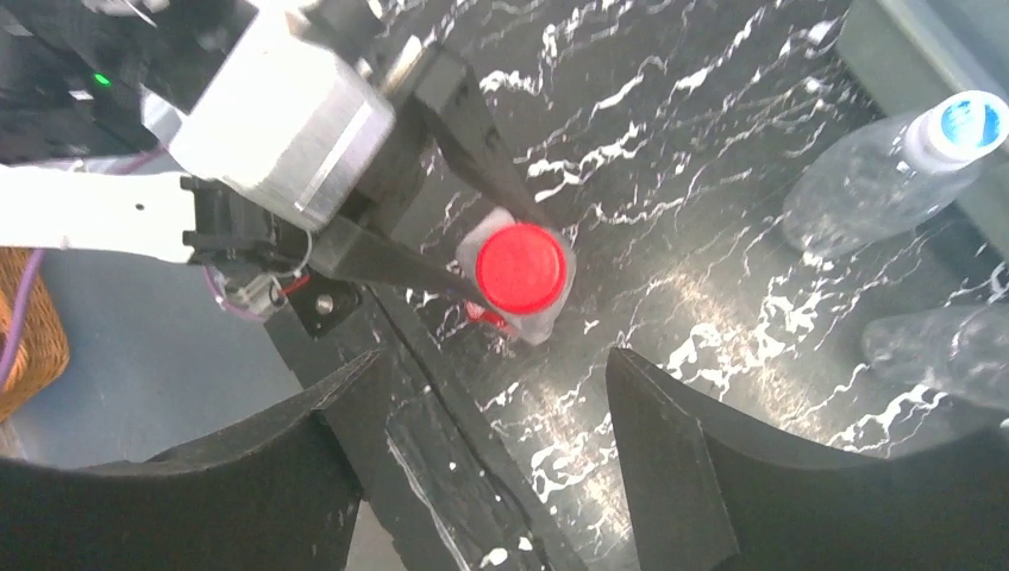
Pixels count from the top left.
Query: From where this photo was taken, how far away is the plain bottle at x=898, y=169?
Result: The plain bottle at x=898, y=169 lies at roughly 10.4 inches from the camera.
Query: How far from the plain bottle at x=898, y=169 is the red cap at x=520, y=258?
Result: The red cap at x=520, y=258 and the plain bottle at x=898, y=169 are 8.8 inches apart.
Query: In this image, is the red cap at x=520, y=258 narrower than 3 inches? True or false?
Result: True.
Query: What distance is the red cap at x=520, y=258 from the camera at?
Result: The depth of the red cap at x=520, y=258 is 7.0 inches.
